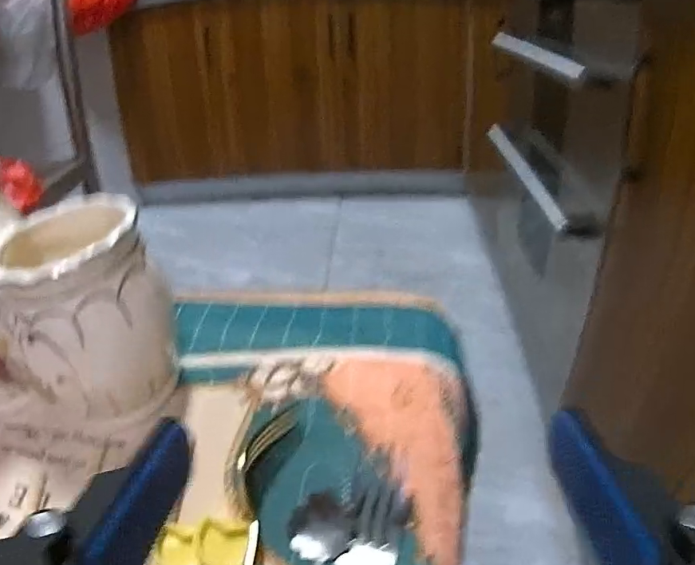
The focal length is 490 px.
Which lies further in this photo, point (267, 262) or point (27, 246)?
point (267, 262)

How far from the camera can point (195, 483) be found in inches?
7.98

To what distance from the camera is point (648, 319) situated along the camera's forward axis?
1.483ft

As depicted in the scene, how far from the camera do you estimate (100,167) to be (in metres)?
1.474

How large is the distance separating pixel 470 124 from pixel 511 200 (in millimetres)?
553

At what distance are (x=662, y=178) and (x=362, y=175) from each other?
1293mm

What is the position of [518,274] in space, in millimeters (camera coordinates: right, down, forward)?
(363, -18, 1007)

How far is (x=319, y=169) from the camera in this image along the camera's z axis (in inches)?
64.99

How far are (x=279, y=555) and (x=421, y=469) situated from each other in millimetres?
72

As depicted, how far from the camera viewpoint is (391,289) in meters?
1.247

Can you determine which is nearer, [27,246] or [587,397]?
[27,246]

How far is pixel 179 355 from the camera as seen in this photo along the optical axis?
27.5cm

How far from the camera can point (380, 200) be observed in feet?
5.481

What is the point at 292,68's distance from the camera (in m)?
1.461

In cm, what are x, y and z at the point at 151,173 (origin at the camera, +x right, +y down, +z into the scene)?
(-72.6, -40.0, 168.5)

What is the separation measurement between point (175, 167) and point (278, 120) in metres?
0.423

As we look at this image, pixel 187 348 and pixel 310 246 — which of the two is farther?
pixel 310 246
